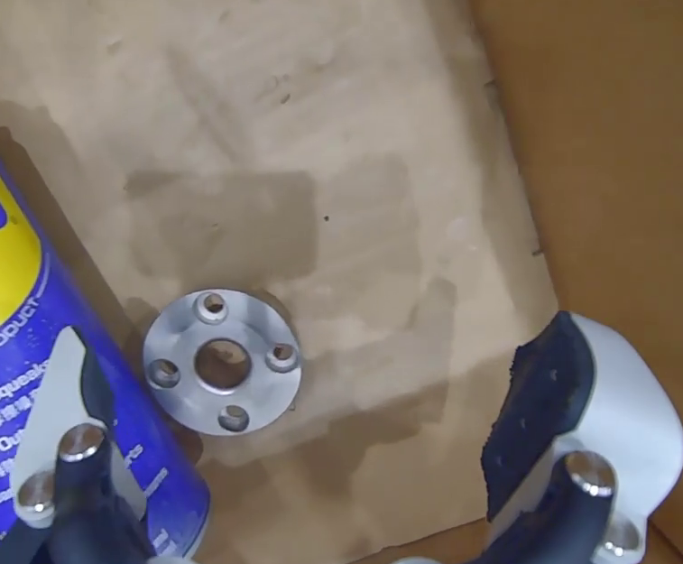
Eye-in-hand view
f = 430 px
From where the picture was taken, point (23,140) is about 142 millimetres away.
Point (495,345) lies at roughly 175 millimetres from the camera.
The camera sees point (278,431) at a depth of 178 millimetres.
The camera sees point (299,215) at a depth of 156 millimetres.
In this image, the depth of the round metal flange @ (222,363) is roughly 149 millimetres.
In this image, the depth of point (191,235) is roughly 155 millimetres.
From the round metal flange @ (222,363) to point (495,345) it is 107 millimetres.
